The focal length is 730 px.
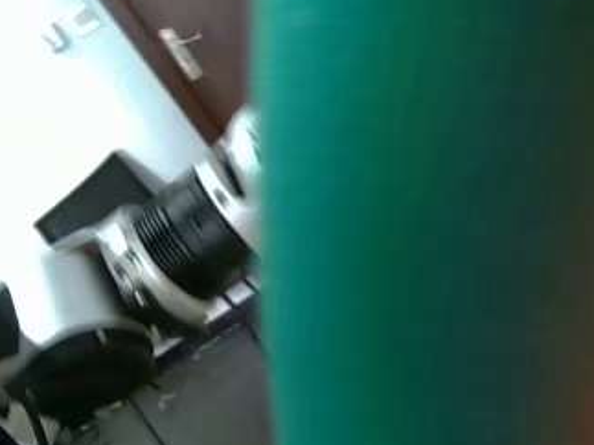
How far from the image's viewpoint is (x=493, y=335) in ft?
0.162

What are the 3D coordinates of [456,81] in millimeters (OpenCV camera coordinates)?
(11, -10, 51)

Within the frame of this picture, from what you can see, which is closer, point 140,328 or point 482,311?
point 482,311

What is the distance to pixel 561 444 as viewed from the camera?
0.168 ft

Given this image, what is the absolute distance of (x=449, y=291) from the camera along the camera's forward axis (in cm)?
4.9

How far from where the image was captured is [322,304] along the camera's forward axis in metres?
0.051

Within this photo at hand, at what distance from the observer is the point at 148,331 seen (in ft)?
1.221

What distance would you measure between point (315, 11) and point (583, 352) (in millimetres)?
31

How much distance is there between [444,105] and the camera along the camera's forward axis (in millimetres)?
51

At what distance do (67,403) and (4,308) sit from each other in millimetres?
55

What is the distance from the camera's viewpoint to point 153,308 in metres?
0.369

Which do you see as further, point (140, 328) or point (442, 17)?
point (140, 328)

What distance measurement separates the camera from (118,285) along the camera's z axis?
1.219ft

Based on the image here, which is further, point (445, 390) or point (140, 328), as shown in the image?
point (140, 328)

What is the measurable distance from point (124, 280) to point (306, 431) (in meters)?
0.330

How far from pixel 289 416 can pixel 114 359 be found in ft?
1.075

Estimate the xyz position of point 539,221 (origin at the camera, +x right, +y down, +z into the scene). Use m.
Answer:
(0.017, 0.000, 0.049)
